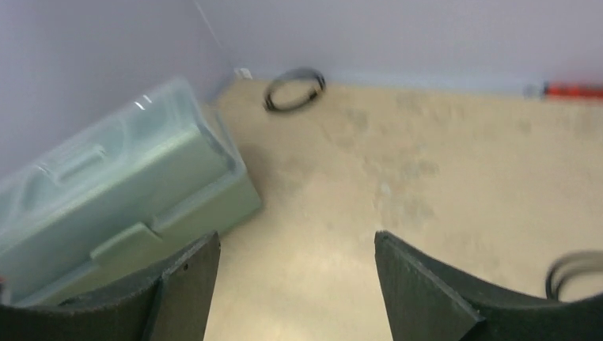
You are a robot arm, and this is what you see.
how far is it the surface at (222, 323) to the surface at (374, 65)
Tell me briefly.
Estimated: 57.5 cm.
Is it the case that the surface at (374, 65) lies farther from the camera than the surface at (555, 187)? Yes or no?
Yes.
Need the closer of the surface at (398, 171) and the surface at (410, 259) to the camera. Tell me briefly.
The surface at (410, 259), it seems.
